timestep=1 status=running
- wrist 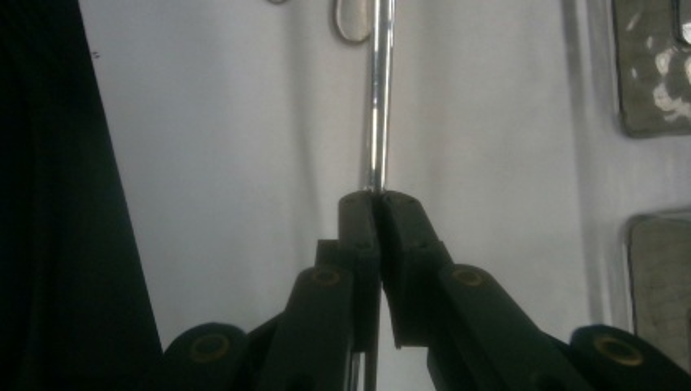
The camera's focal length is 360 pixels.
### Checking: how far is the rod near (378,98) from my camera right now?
From the viewpoint of this photo, the rod near (378,98) is 16.5 cm away.

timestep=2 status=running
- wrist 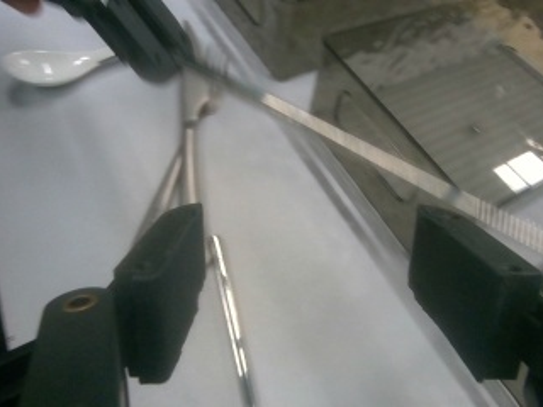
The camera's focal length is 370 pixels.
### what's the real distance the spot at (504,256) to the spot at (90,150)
The real-world distance between the spot at (504,256) and the spot at (90,150) is approximately 27.6 cm.

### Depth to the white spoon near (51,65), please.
From the lens, the white spoon near (51,65) is about 30.8 cm away.

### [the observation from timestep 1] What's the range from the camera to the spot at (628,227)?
The camera is separated from the spot at (628,227) by 18.5 cm.

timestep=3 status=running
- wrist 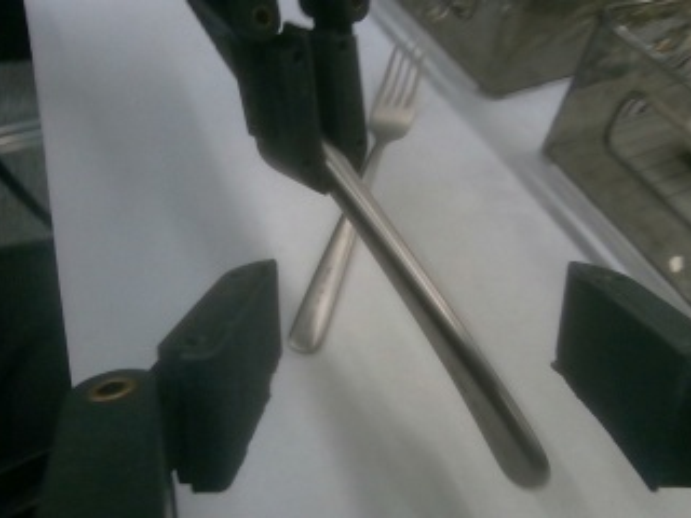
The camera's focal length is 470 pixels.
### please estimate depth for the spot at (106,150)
The estimated depth of the spot at (106,150) from the camera is 24.5 cm.

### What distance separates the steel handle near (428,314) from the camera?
By my estimate, the steel handle near (428,314) is 12.0 cm from the camera.

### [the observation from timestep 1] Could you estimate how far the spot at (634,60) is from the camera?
The spot at (634,60) has a depth from the camera of 16.4 cm.

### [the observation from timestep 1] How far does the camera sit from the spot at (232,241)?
Looking through the camera, the spot at (232,241) is about 16.4 cm away.

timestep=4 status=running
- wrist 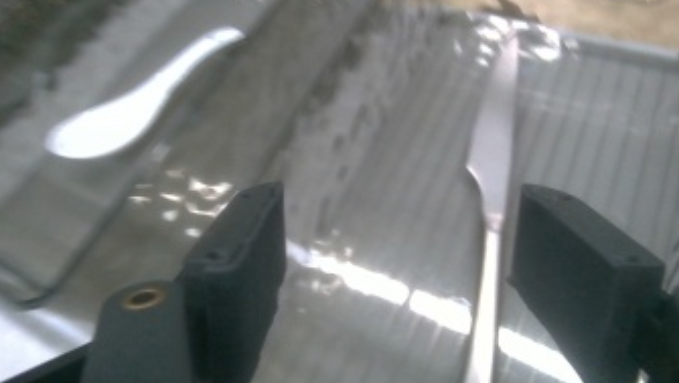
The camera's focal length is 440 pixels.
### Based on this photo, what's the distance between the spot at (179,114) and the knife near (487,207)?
The 3D distance between the spot at (179,114) and the knife near (487,207) comes to 19.1 cm.

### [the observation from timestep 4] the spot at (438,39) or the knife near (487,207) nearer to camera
Checking the spot at (438,39) against the knife near (487,207), the one with less depth is the knife near (487,207).

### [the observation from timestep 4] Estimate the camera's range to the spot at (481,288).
The scene depth at the spot at (481,288) is 18.9 cm.

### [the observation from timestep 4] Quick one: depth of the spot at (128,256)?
From where the picture was taken, the spot at (128,256) is about 17.0 cm away.

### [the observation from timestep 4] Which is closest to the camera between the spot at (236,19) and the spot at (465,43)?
For the spot at (236,19) versus the spot at (465,43), closer to the camera is the spot at (465,43).

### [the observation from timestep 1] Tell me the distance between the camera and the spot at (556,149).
The spot at (556,149) lies at roughly 17.7 cm from the camera.

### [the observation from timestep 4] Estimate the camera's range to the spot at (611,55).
The scene depth at the spot at (611,55) is 24.2 cm.

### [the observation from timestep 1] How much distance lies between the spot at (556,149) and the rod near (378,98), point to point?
The distance of the spot at (556,149) from the rod near (378,98) is about 9.4 cm.

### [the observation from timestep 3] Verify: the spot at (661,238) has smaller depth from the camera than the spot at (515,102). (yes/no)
Yes.

